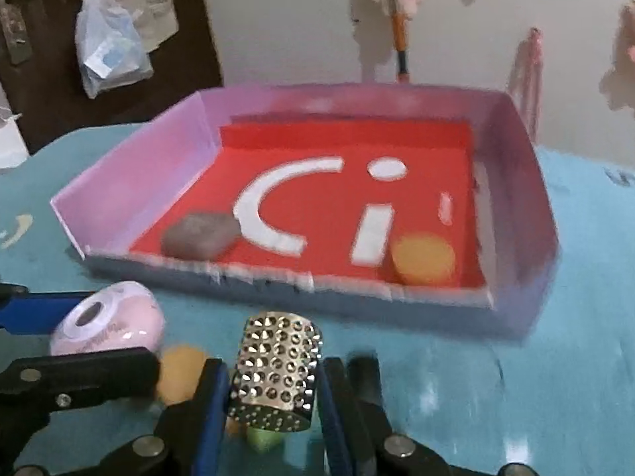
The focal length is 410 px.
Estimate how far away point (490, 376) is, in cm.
18.0
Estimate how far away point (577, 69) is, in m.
0.80
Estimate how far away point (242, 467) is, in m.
0.17
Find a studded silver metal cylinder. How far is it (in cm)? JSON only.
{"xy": [271, 392], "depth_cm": 10.8}
